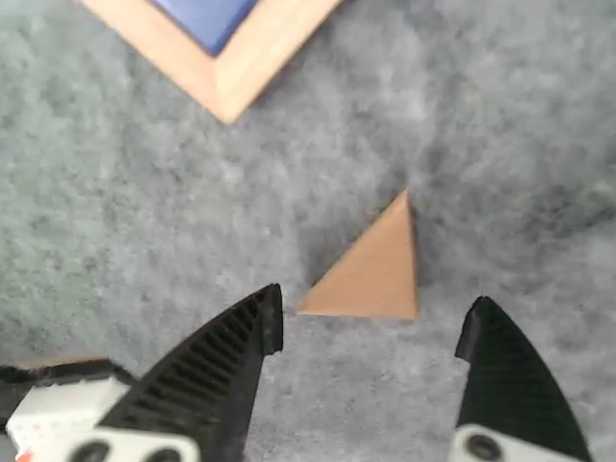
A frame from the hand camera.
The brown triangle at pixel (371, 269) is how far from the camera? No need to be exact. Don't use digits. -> eleven centimetres
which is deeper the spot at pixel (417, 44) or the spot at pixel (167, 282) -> the spot at pixel (167, 282)
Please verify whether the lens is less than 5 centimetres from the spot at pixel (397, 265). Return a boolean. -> false
